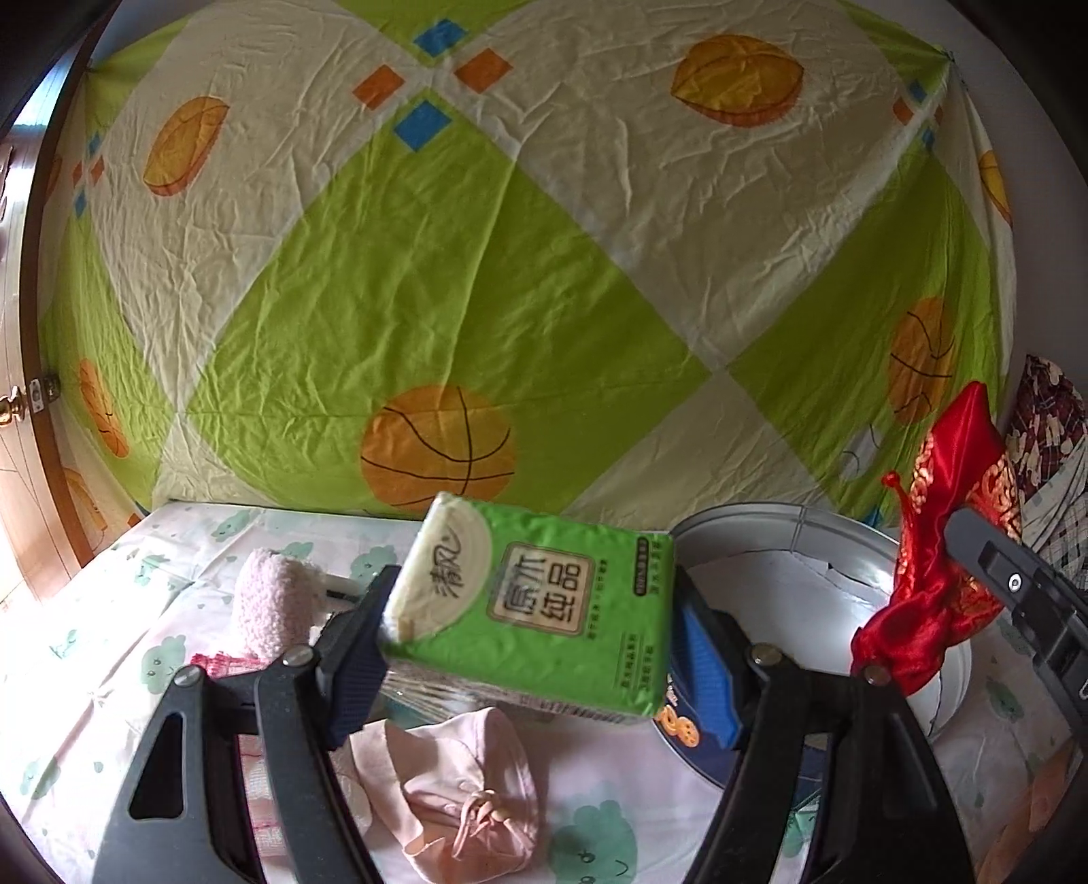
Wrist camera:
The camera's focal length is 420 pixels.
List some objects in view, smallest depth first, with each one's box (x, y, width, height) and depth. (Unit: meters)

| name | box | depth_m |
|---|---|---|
| pink fuzzy towel | [231, 548, 93, 116] | 0.203 |
| round metal tin | [655, 503, 316, 282] | 0.322 |

